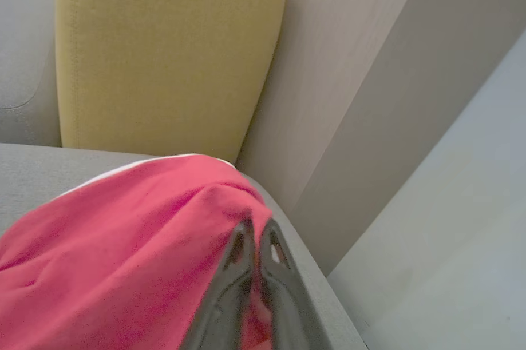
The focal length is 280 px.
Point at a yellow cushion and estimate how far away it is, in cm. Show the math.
Position in the image: (162, 62)
Edge pixels: (56, 69), (269, 69)
Size in the image = 269 - 56 = 213 px
Physical size ≈ 30.2 cm
Distance from the camera = focal length · physical size / size in the image = 280 · 30.2 / 213 = 39.7 cm
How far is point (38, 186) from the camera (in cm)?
26.9
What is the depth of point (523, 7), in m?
0.324
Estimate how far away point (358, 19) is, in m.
0.315
